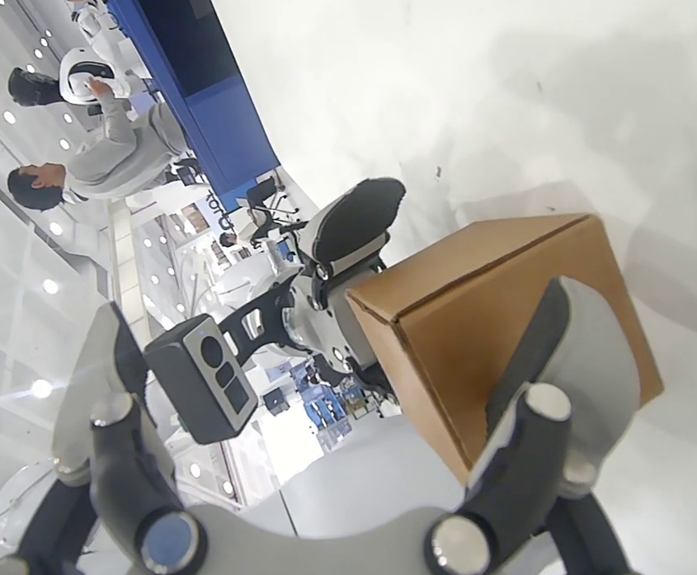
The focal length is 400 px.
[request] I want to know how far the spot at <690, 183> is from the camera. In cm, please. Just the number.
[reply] 11
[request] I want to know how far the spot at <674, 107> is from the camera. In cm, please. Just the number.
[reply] 10
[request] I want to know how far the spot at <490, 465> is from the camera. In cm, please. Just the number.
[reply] 7
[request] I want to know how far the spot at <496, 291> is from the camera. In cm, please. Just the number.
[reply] 14
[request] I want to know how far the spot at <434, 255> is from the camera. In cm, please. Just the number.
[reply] 18
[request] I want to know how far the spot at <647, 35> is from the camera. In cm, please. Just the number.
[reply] 10
